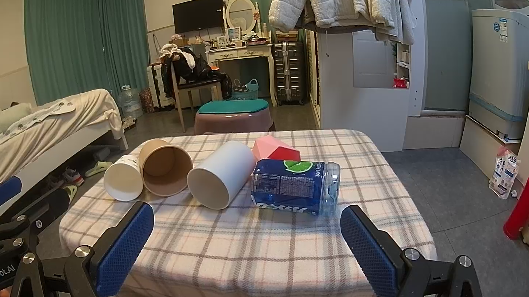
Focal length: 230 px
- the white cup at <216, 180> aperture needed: 2.5 inches
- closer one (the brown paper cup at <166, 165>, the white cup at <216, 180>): the white cup
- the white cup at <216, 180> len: 4.5 inches
